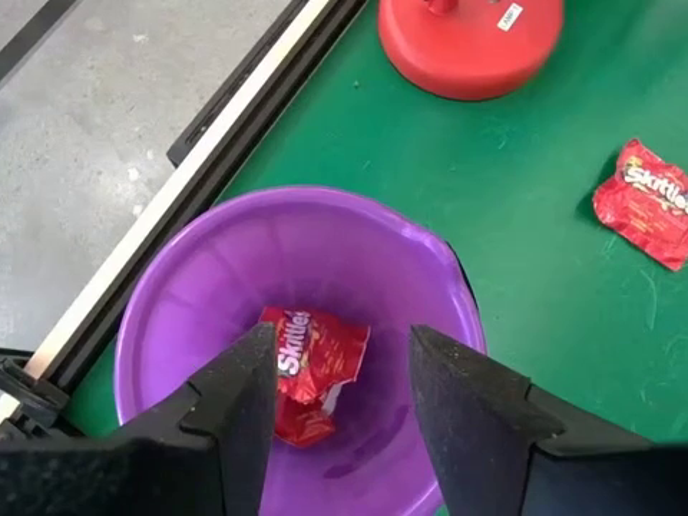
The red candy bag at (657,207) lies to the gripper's right.
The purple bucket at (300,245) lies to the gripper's left.
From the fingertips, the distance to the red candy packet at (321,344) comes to 8 inches.
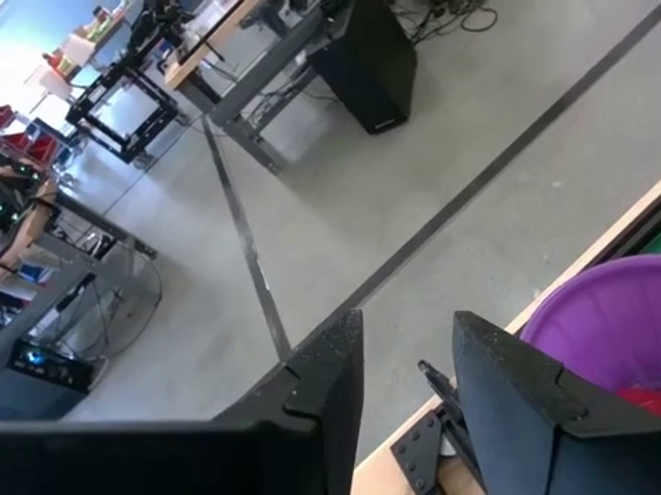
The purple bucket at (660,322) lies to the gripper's right.
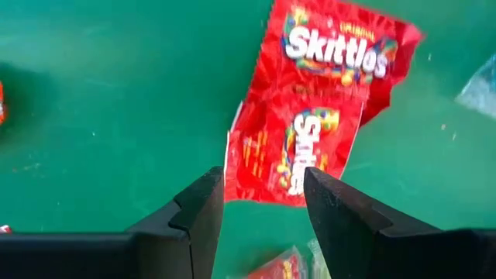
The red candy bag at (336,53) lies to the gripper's right.
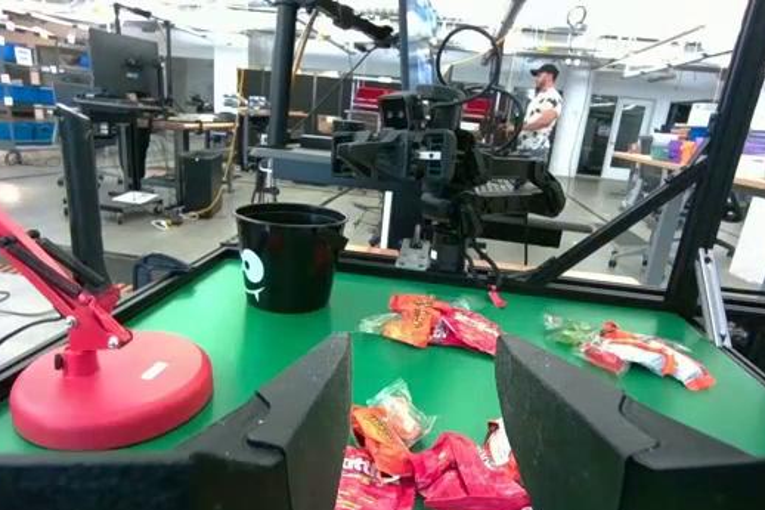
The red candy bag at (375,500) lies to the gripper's left.
